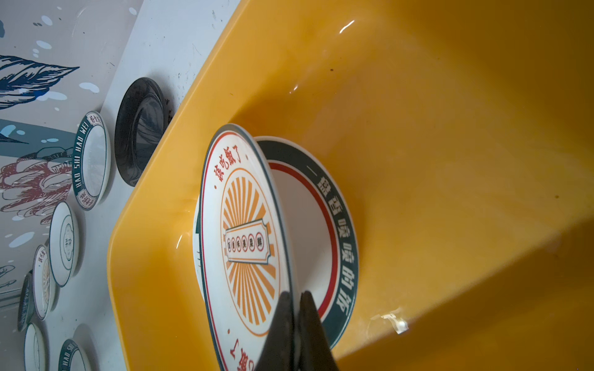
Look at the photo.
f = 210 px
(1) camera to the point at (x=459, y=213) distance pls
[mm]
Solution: 127 millimetres.
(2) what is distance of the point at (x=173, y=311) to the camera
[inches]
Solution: 9.1 inches.
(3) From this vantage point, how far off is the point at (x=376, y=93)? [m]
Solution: 0.154 metres.
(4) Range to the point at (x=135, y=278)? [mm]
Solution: 223 millimetres.
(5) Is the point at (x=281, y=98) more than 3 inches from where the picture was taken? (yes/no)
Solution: Yes.
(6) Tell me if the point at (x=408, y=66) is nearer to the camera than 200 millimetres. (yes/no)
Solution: Yes.
